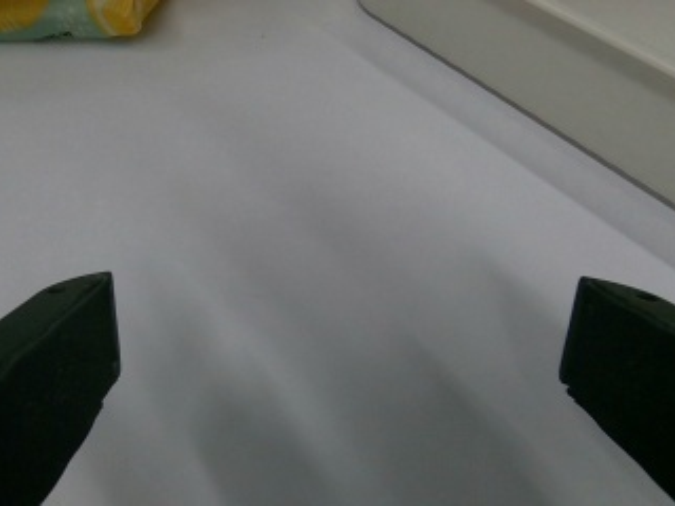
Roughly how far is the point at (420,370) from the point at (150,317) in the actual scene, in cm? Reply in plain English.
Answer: Between the point at (420,370) and the point at (150,317), the distance is 7.4 centimeters.
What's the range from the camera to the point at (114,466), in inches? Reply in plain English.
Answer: The point at (114,466) sits 4.1 inches from the camera.
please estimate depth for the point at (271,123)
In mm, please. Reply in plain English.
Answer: The range from the camera to the point at (271,123) is 157 millimeters.
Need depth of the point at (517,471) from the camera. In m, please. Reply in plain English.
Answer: The distance between the lens and the point at (517,471) is 0.114 meters.
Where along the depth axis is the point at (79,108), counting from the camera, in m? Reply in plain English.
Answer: In camera coordinates, the point at (79,108) has a depth of 0.154 meters.
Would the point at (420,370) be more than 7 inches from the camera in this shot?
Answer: no
